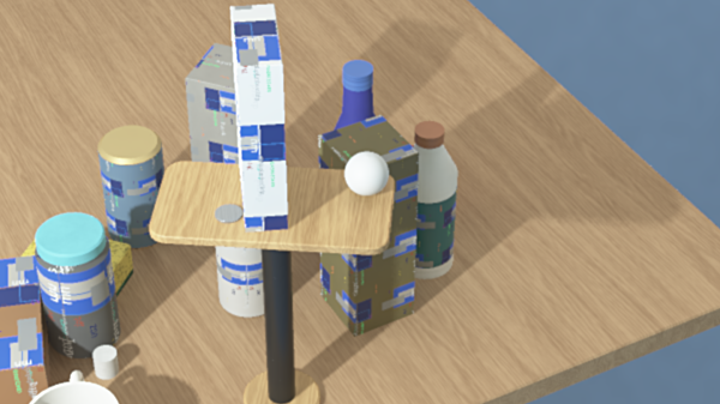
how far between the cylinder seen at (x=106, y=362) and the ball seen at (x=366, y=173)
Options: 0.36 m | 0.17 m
0.36 m

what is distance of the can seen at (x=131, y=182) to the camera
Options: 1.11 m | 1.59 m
1.59 m

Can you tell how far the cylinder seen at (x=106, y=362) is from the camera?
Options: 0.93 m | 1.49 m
1.49 m

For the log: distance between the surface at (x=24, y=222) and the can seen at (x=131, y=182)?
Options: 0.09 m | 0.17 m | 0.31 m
0.17 m

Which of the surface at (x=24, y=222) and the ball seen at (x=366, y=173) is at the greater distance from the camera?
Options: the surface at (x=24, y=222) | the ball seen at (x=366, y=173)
the surface at (x=24, y=222)

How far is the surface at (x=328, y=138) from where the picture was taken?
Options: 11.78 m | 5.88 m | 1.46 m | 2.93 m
1.46 m

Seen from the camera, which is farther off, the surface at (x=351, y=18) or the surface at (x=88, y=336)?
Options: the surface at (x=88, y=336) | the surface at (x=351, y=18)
the surface at (x=351, y=18)

